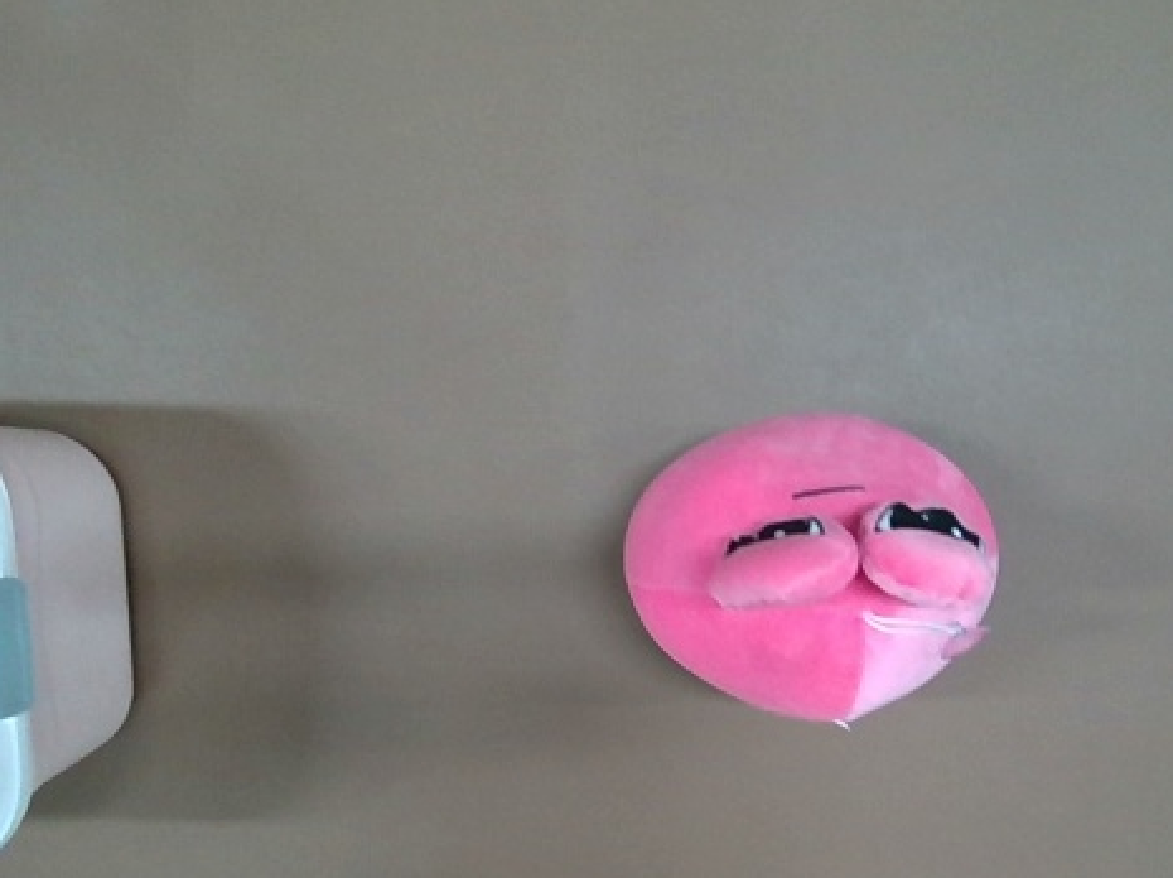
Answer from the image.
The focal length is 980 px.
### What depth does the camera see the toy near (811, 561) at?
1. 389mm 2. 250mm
1

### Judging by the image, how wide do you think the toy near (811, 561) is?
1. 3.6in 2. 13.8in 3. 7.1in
3

